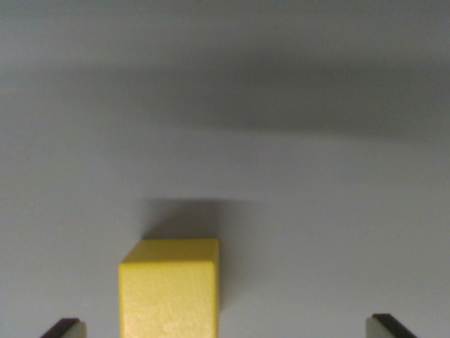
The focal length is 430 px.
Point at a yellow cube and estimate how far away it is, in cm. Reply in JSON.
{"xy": [167, 276], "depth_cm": 19.0}
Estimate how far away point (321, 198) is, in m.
0.231
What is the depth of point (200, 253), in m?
0.203
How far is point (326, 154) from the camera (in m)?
0.229
